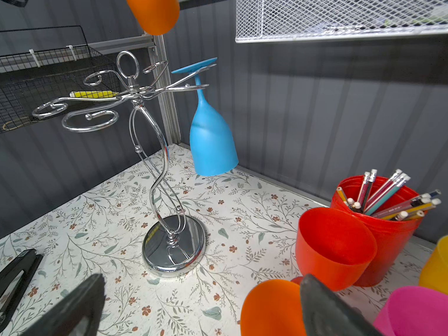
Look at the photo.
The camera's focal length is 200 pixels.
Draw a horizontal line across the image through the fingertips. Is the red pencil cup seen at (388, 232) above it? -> Yes.
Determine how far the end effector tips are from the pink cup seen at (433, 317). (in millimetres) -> The pink cup seen at (433, 317) is 257 mm away.
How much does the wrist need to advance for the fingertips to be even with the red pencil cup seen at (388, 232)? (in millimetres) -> It's 143 mm.
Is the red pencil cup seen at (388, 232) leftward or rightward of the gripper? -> Pretty sure it's right.
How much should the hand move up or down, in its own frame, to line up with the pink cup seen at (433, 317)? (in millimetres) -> The up/down offset of the pink cup seen at (433, 317) from the tool axis, in the gripper frame, is 115 mm down.
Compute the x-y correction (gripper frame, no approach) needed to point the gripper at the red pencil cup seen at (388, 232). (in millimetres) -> The sideways and vertical offset from the gripper's axis to the red pencil cup seen at (388, 232) is 258 mm right and 104 mm down.
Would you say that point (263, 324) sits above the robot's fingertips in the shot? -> No.
